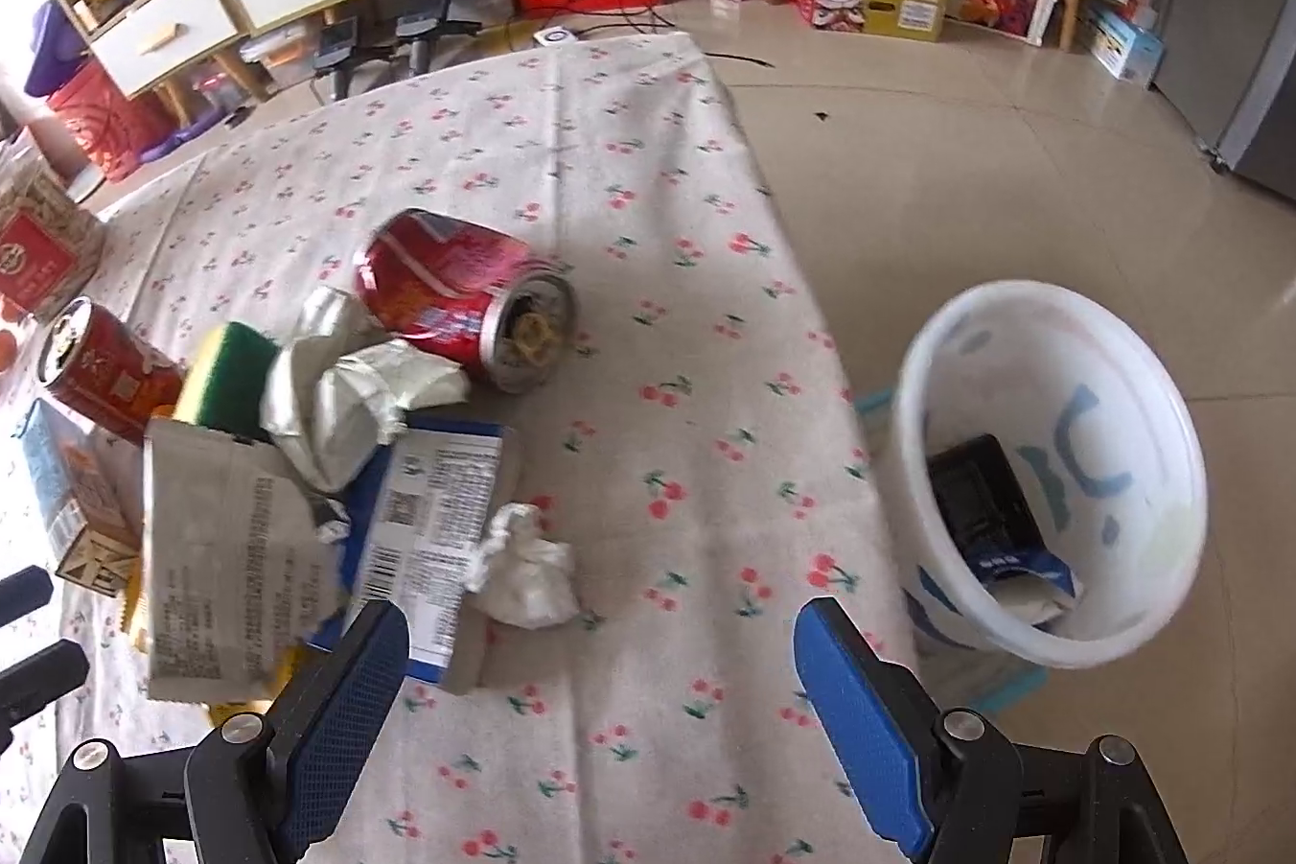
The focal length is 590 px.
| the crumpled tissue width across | 3.5 cm |
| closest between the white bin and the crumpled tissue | the crumpled tissue |
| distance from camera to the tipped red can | 21.2 cm |
